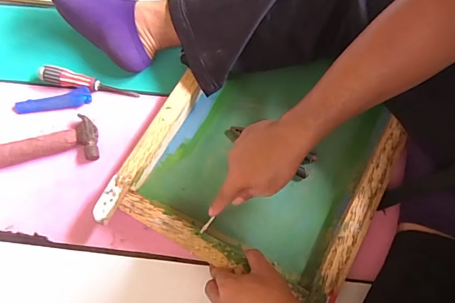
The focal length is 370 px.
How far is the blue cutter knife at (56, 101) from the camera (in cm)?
65.5
